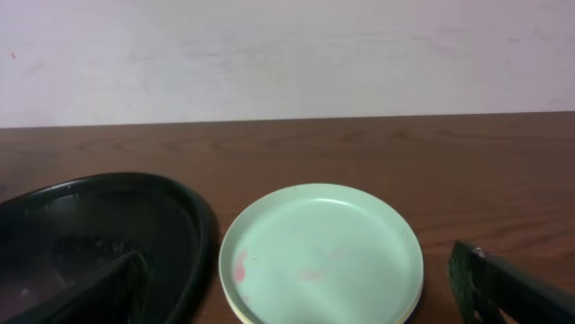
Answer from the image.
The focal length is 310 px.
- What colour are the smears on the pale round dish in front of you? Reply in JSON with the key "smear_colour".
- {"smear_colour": "pink"}
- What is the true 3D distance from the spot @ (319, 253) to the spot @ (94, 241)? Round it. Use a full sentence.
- The segment joining the spot @ (319, 253) and the spot @ (94, 241) has a length of 26 cm.
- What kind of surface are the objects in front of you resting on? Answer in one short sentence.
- They are on a dark brown surface that looks like wood.
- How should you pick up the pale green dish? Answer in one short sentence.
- Grip it gently by the rim and keep it level, avoiding the marks on its surface.
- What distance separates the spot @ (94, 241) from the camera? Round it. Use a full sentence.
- The distance between the lens and the spot @ (94, 241) is 36 cm.
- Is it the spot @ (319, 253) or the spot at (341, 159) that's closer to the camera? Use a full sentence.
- Weighing the spot @ (319, 253) against the spot at (341, 159) for camera distance, the nearer is the spot @ (319, 253).
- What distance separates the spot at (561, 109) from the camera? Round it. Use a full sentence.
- The photo places the spot at (561, 109) at a depth of 55 cm.
